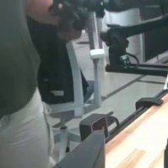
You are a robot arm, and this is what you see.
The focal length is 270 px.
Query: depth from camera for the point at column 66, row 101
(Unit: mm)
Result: Around 1695 mm.
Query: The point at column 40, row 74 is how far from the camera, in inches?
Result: Around 63.6 in.
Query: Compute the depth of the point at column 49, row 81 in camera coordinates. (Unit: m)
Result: Around 1.642 m.
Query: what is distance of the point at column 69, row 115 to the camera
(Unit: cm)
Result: Around 175.6 cm.
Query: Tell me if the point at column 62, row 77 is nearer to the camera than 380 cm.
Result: Yes.
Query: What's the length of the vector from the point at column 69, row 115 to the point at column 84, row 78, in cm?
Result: Around 27.3 cm.
